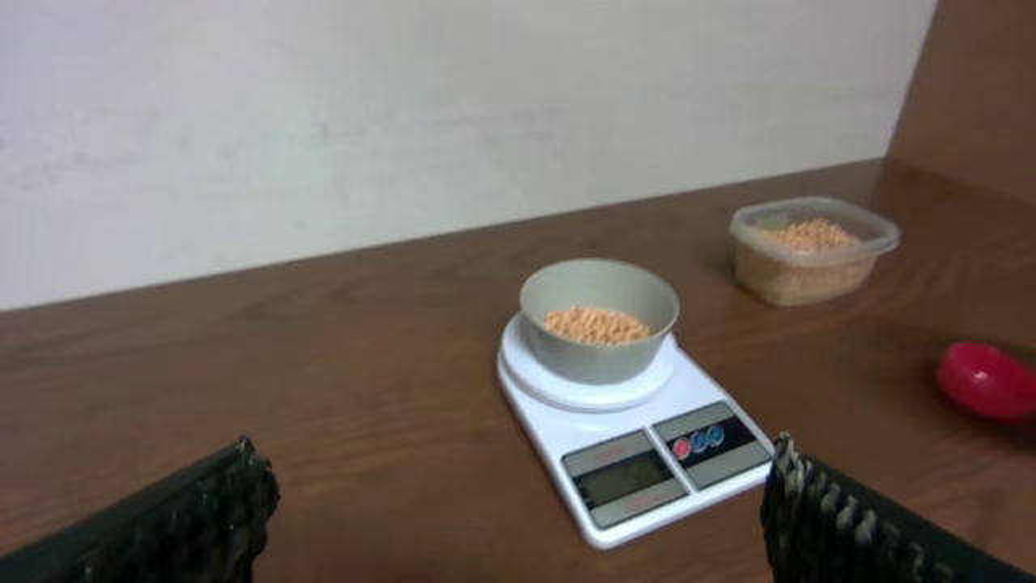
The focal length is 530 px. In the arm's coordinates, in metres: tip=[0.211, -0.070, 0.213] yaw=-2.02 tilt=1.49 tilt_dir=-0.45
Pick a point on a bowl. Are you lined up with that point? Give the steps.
Bowl: pixel (606, 284)
Spot straight below the gripper: below the picture
Gap right in the picture ≈ 0.071 m
Gap up in the picture ≈ 0.327 m
Picture right, in the arm's axes = (cos(yaw), sin(yaw)) = (cos(-2.02), sin(-2.02)) = (-0.434, -0.901)
Picture up, in the arm's axes = (-sin(yaw), cos(yaw)) = (0.901, -0.434)
Move = gap right × picture right + gap up × picture up = 0.071 × (-0.434, -0.901) + 0.327 × (0.901, -0.434) = (0.264, -0.206) m
New position = tip + move = (0.211, -0.070) + (0.264, -0.206) = (0.475, -0.276) m
Distance to move = √(0.264² + (-0.206)²) = 0.335 m
Lined up (within 0.02 m)? 0.335 ≥ 0.02, so no
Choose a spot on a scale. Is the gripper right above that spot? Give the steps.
Scale: pixel (653, 446)
Spot straight below the gripper: below the picture
Gap right in the picture ≈ 0.090 m
Gap up in the picture ≈ 0.192 m
Picture right, in the arm's axes = (cos(yaw), sin(yaw)) = (cos(-2.02), sin(-2.02)) = (-0.434, -0.901)
Picture up, in the arm's axes = (-sin(yaw), cos(yaw)) = (0.901, -0.434)
Move = gap right × picture right + gap up × picture up = 0.090 × (-0.434, -0.901) + 0.192 × (0.901, -0.434) = (0.134, -0.164) m
New position = tip + move = (0.211, -0.070) + (0.134, -0.164) = (0.345, -0.234) m
Distance to move = √(0.134² + (-0.164)²) = 0.212 m
Lined up (within 0.02 m)? 0.212 ≥ 0.02, so no
